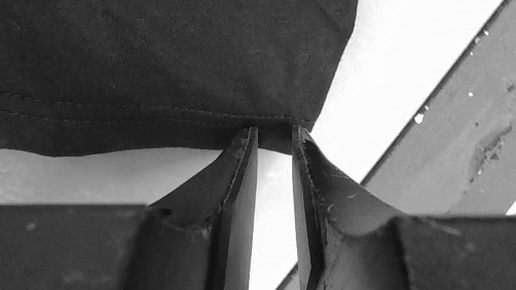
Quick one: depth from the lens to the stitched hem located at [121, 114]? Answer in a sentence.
The camera is separated from the stitched hem located at [121, 114] by 125 millimeters.
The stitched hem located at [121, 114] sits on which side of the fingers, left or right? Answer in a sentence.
In the photo, the stitched hem located at [121, 114] is found to the left of the gripper.
